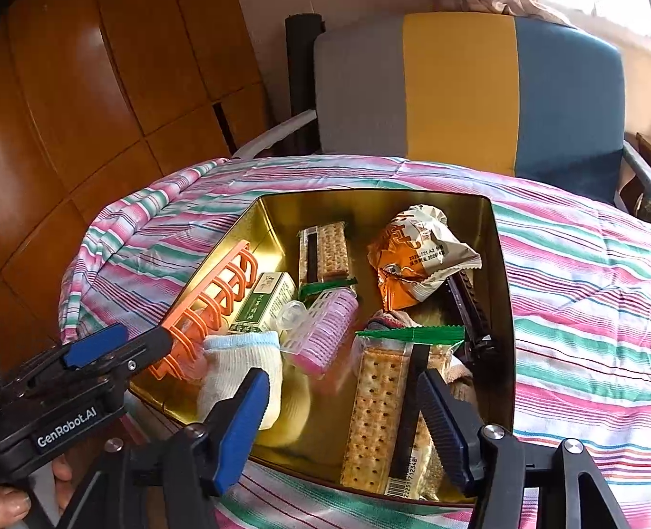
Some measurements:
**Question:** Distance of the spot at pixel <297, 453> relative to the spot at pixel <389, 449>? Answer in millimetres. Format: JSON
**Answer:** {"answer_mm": 76}

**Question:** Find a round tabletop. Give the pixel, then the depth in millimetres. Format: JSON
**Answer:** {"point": null, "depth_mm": null}

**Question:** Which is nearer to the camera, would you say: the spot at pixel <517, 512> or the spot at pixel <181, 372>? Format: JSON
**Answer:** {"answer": "spot at pixel <517, 512>"}

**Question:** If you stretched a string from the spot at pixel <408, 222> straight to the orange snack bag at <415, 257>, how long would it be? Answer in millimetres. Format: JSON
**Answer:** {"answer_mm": 30}

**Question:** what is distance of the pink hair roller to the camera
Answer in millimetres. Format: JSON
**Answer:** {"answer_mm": 198}

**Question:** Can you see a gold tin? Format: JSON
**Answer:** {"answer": true}

